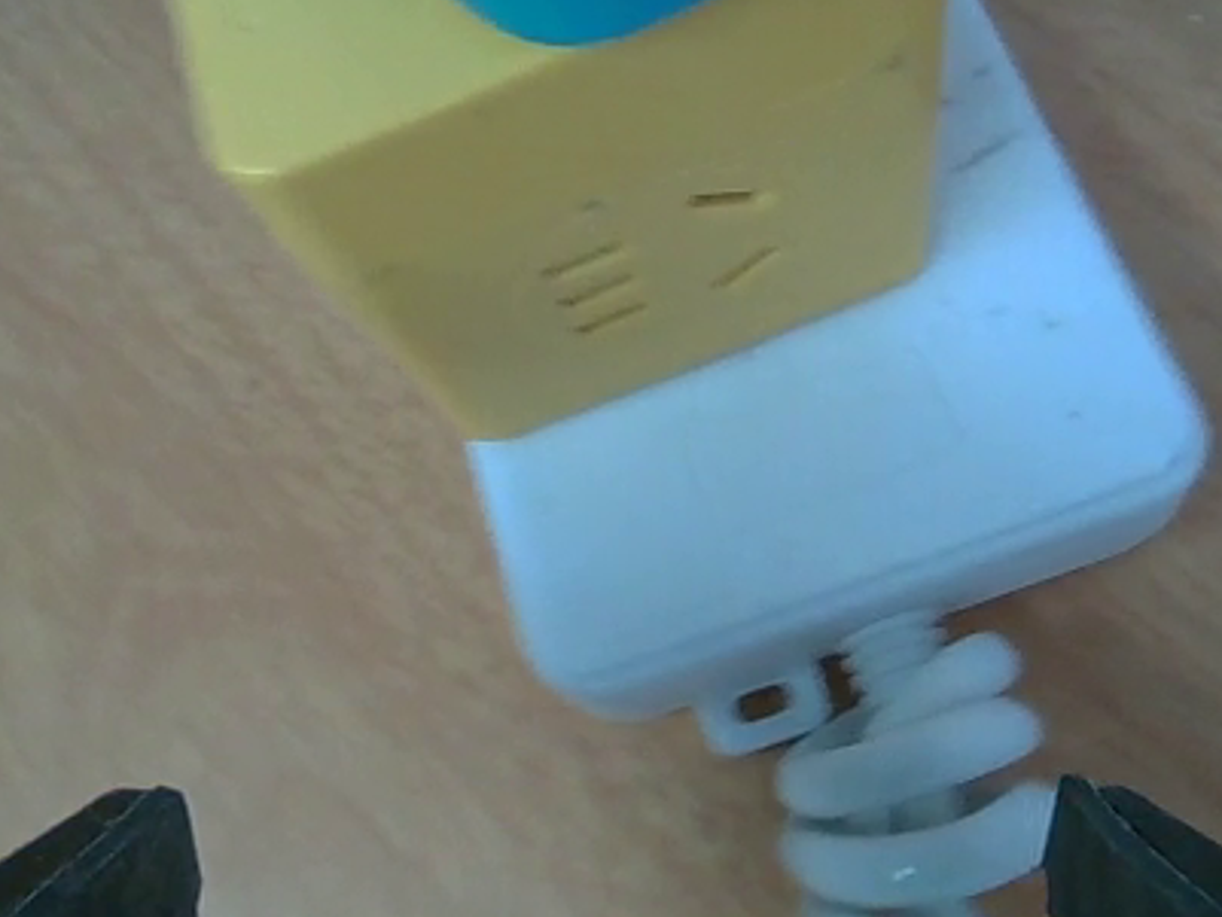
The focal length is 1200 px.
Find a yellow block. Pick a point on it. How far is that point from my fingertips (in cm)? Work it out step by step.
Where the fingertips would meet: at (617, 854), depth: about 9.5 cm
Yellow block: at (562, 226), depth: about 10.3 cm
Ahead = object depth - fingertip depth = 10.3 - 9.5 = 0.8 cm
Right of the fingertips: about -0.5 cm
Down from the fingertips: about -5.1 cm
Total distance = sqrt(ahead^2 + right^2 + down^2) = sqrt(0.8^2 + (-0.5)^2 + (-5.1)^2) = 5.2 cm
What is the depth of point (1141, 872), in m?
0.078
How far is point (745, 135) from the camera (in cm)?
9.9
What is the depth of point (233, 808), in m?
0.166
